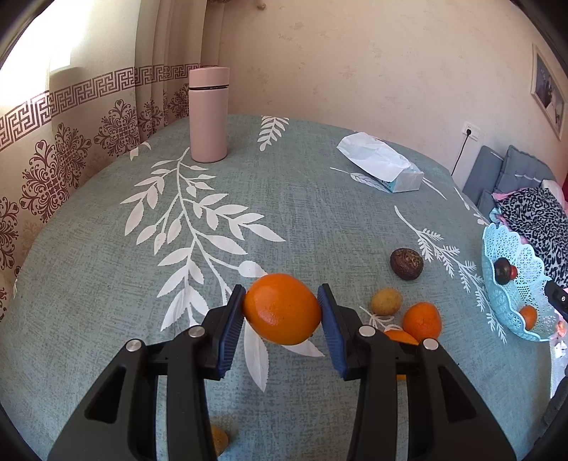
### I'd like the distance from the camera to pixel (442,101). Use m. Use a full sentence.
Seen from the camera, pixel (442,101) lies at a depth of 0.810 metres.

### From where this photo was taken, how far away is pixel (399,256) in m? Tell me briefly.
The camera depth at pixel (399,256) is 0.209 metres.

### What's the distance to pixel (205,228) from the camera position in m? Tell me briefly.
The camera depth at pixel (205,228) is 0.224 metres.

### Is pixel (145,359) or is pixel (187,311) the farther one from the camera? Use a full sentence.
Of the two, pixel (145,359) and pixel (187,311), the farther is pixel (187,311).

